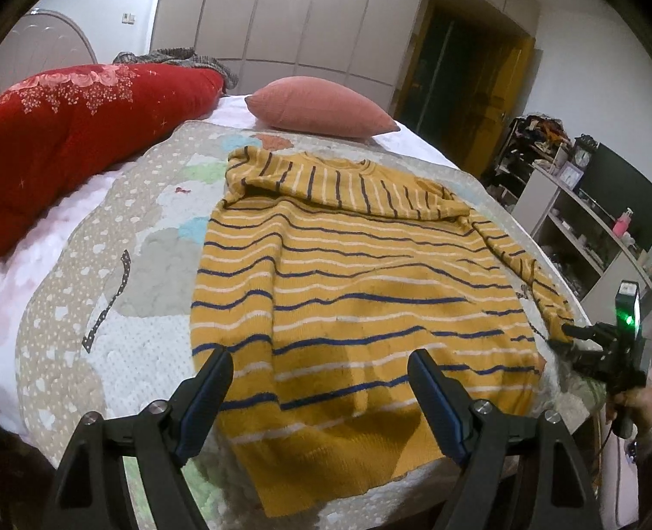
How long would a straight line from the spot at pixel (429, 247) to the spot at pixel (136, 348) be? In meters, please. Answer: Approximately 0.342 m.
Where in the image do you see the patterned quilt, and how far from the camera (in meters)? If something is missing from the image, reply unknown. Answer: (150, 292), 0.193 m
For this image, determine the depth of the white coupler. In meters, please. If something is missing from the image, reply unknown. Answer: unknown
How much distance separates the camera from the yellow sweater @ (358, 292)? In meters, please. If something is missing from the image, reply unknown. Answer: Approximately 0.223 m.
the pink pillow further from lens than the spot at pixel (325, 380)
Return a boolean. If something is missing from the image, reply unknown. Answer: True
